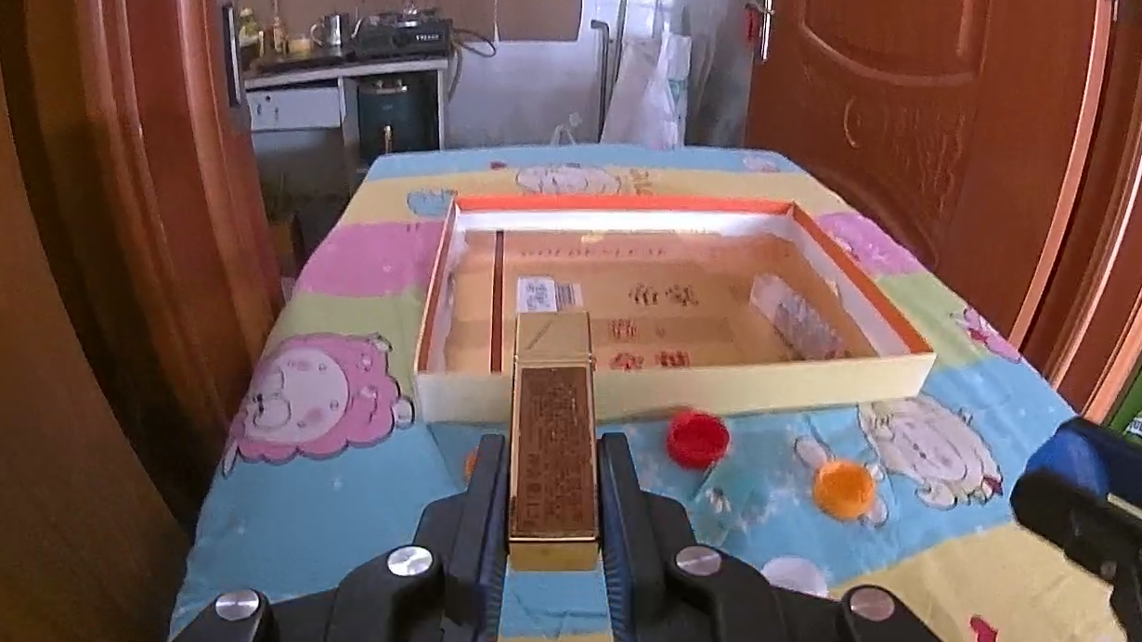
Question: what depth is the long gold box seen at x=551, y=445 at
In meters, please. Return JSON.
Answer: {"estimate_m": 0.115}

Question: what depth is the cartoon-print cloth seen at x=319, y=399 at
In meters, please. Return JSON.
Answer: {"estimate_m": 0.287}

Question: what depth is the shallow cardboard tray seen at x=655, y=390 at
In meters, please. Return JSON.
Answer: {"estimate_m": 0.277}

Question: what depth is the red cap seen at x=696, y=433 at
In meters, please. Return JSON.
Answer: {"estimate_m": 0.270}

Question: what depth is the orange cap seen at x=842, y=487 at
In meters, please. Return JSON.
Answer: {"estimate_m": 0.233}

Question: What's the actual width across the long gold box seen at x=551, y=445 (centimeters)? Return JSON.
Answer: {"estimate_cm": 1.8}

